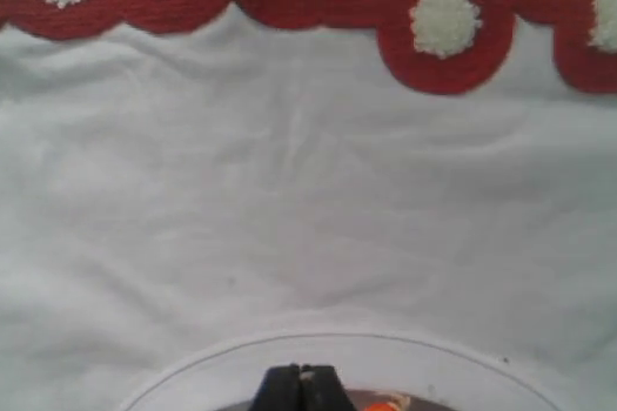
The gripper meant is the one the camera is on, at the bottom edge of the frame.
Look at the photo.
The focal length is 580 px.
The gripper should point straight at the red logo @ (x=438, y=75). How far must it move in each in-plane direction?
right: 4.2 cm and up: 6.1 cm
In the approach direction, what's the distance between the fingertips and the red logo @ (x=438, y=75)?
~8.2 cm
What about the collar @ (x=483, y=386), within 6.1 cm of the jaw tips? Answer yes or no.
no
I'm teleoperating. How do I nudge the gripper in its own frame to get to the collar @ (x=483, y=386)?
right: 5.8 cm, down: 3.1 cm and forward: 5.5 cm
